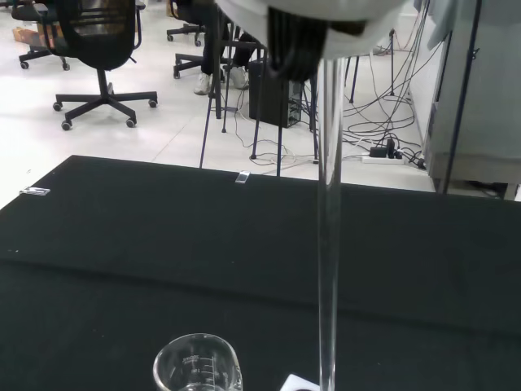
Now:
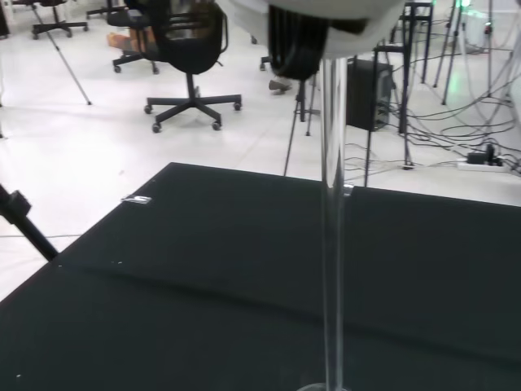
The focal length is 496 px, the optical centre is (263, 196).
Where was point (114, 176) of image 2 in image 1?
[21, 175]
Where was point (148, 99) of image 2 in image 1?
[57, 96]
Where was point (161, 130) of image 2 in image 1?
[72, 128]
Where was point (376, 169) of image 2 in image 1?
[288, 164]
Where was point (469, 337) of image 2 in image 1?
[335, 296]
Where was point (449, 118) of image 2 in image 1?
[355, 115]
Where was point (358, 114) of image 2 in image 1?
[267, 111]
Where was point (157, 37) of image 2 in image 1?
[65, 32]
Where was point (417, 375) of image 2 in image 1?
[288, 330]
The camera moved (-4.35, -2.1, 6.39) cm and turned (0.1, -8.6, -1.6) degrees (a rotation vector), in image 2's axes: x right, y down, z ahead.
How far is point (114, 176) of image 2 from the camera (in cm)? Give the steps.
In image 1: (21, 175)
Lens distortion: small
With the camera's turn undone = (21, 175) rotated by (-0.1, 8.6, 1.6) degrees = (108, 172)
Parallax in x = 108 - 114 = -6 px, too small to triangulate
Depth by eye ≈ 258.0 cm
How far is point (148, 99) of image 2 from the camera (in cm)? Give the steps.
In image 1: (57, 96)
Lens distortion: small
With the camera's turn undone = (57, 96) rotated by (-0.1, 8.6, 1.6) degrees = (142, 97)
Parallax in x = 142 - 148 = -6 px, too small to triangulate
Depth by eye ≈ 326.1 cm
